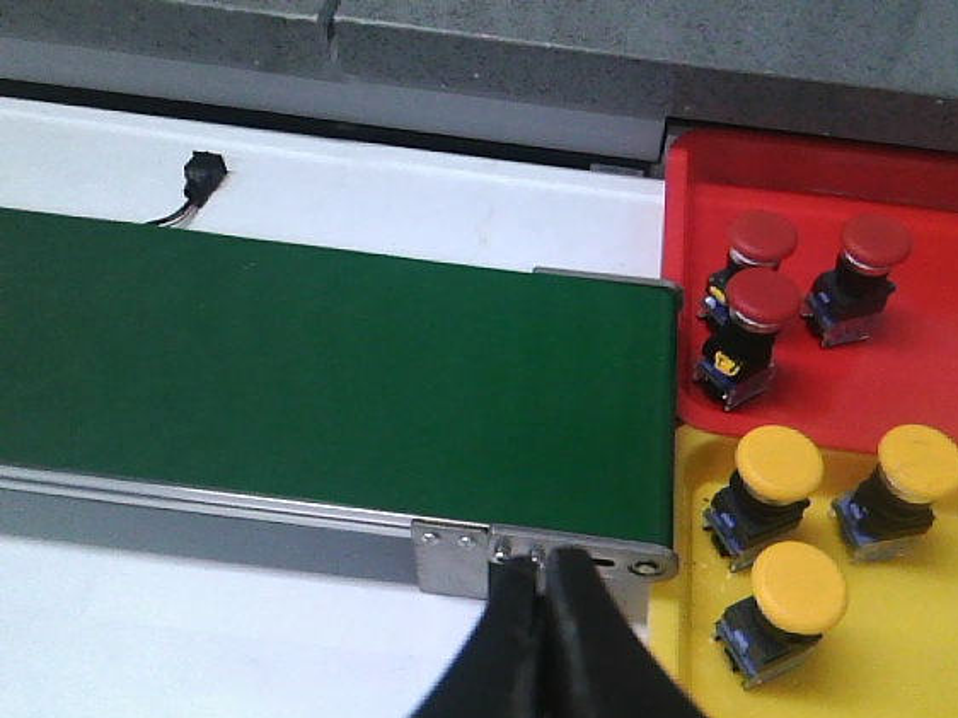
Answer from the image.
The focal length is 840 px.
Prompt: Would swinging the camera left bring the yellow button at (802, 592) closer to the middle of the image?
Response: no

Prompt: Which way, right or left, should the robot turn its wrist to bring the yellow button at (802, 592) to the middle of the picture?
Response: right

